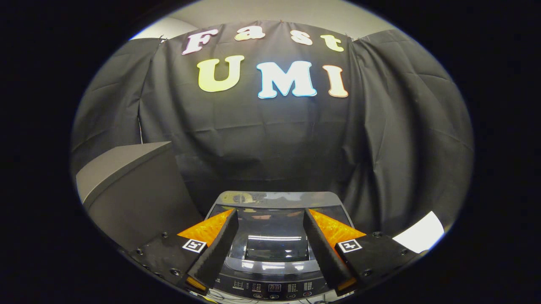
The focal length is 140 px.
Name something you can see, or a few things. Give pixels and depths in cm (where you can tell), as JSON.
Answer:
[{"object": "control panel", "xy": [274, 288]}, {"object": "washing machine", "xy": [274, 270]}, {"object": "black cloth wall", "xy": [270, 147], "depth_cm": 84.9}]

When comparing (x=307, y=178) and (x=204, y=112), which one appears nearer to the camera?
(x=204, y=112)

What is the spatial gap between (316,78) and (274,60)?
31.1 centimetres

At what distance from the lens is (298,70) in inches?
27.65

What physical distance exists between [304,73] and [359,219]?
1.232 m

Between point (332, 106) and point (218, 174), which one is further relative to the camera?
point (218, 174)

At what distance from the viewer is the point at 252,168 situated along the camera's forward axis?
88.1cm

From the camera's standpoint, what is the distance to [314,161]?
2.972 ft

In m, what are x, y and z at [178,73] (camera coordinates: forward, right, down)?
(0.607, -0.663, -0.674)

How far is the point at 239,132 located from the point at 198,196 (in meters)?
0.641

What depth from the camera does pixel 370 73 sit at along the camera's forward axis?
0.634m

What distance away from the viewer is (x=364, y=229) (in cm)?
72.4

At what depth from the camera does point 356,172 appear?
2.992ft

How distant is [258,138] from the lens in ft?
2.719

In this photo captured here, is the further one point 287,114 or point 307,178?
point 307,178

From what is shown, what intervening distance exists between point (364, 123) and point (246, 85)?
2.598 ft

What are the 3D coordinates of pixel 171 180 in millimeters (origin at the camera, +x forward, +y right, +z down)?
(269, -250, 63)

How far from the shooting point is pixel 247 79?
72.6 centimetres
